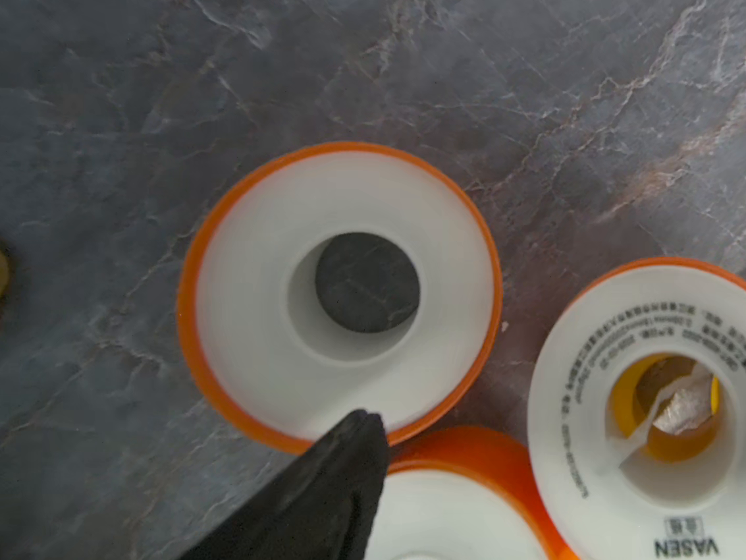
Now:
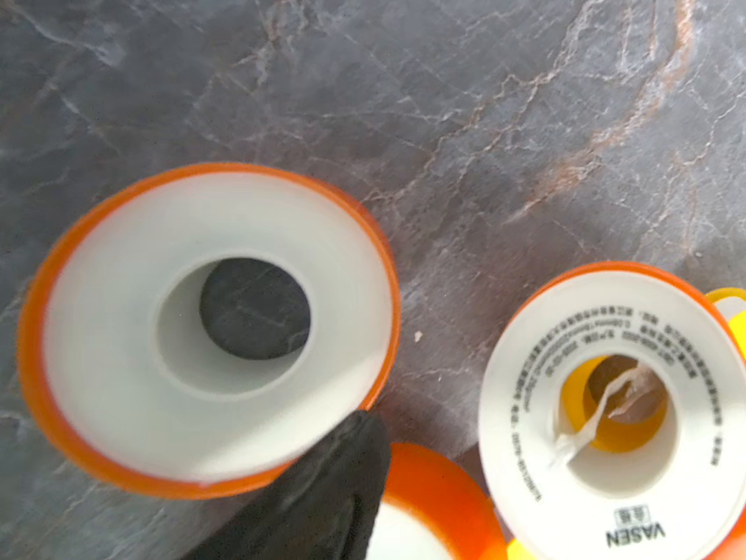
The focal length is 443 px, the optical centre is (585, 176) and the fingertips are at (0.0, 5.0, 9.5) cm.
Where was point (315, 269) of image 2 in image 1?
[425, 249]
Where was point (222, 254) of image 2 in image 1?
[347, 228]
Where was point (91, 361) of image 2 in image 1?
[233, 318]
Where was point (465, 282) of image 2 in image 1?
[552, 278]
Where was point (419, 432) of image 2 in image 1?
[498, 421]
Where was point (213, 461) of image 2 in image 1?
[320, 421]
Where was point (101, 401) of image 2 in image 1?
[238, 355]
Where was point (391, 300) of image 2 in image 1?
[493, 287]
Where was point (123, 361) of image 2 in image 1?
[259, 319]
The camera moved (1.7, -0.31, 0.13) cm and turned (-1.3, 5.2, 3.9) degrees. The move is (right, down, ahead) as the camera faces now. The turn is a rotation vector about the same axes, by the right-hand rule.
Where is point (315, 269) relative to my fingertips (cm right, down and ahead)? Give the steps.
In image 1: (425, 249)
Lens distortion: small
With the camera's turn undone = (425, 249) rotated by (1.3, -5.2, -3.9) degrees = (384, 254)
Shift in x = 384 - 315 = 69 px
Pixels from centre = 384 - 585 = -201 px
Depth = (focal length * move right - pixels from centre * move ahead) / shift = (443 * 1.7 - (-201) * 0.13) / 69 = (753.1 - (-26.13)) / 69 = 779.23 / 69 = 11.3 cm
Right of the camera: about -6.9 cm
Down from the camera: about 2.2 cm
Offset = (right, down, depth) - fingertips = (-6.9, 2.2, 11.3) - (0.0, 5.0, 9.5) = (-6.9, -2.8, 1.8) cm
Between the fingers? no
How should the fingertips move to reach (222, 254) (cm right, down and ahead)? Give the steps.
In image 1: (347, 228)
Lens distortion: small
With the camera's turn undone = (347, 228) rotated by (1.3, -5.2, -3.9) degrees = (297, 239)
Shift in x = 297 - 222 = 75 px
Pixels from centre = 297 - 585 = -288 px
Depth = (focal length * move right - pixels from centre * move ahead) / shift = (443 * 1.7 - (-288) * 0.13) / 75 = (753.1 - (-37.44)) / 75 = 790.54 / 75 = 10.5 cm
Right of the camera = (x - centre x) * depth / focal length = (222 - 585) * 10.5 / 443 = -8.6 cm
Down from the camera = (y - centre y) * depth / focal length = (254 - 176) * 10.5 / 443 = 1.8 cm
Offset = (right, down, depth) - fingertips = (-8.6, 1.8, 10.5) - (0.0, 5.0, 9.5) = (-8.6, -3.2, 1.0) cm
Between the fingers? no
